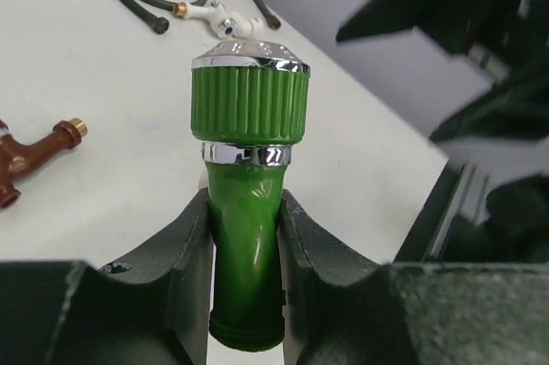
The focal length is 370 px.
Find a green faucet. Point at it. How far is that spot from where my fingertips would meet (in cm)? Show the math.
Where the fingertips would meet: at (246, 196), depth ≈ 14.9 cm
Green faucet: at (249, 83), depth ≈ 10.6 cm
Forward = object depth - fingertip depth = 10.6 - 14.9 = -4.3 cm
Right of the fingertips ≈ 0.1 cm
Down from the fingertips ≈ -3.7 cm
Total distance = sqrt(forward^2 + right^2 + down^2) = sqrt((-4.3)^2 + 0.1^2 + (-3.7)^2) = 5.7 cm
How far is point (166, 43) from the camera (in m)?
0.550
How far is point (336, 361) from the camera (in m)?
0.063
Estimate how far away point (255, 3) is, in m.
0.807
